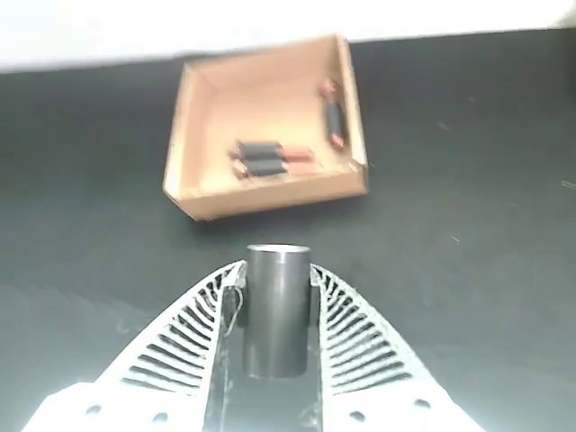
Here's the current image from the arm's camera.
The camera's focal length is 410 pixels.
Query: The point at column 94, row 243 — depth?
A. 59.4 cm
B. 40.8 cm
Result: B
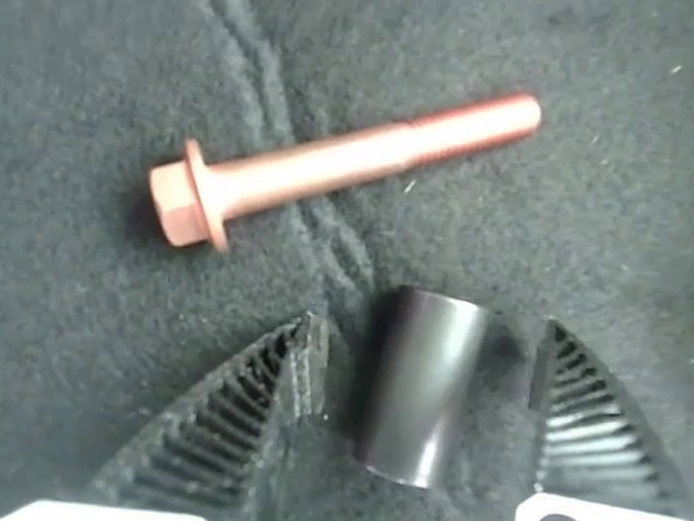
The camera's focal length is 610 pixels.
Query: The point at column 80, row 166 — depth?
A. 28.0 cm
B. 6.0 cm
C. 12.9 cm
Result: C
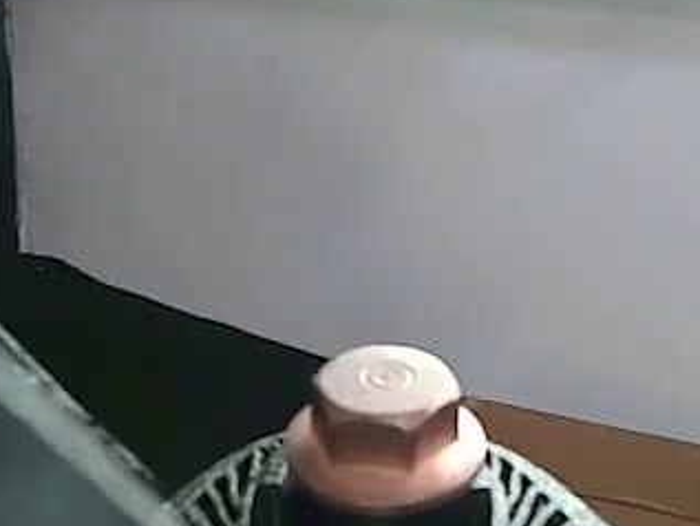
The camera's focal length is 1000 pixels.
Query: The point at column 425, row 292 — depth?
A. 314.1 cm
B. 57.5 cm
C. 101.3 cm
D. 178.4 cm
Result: B
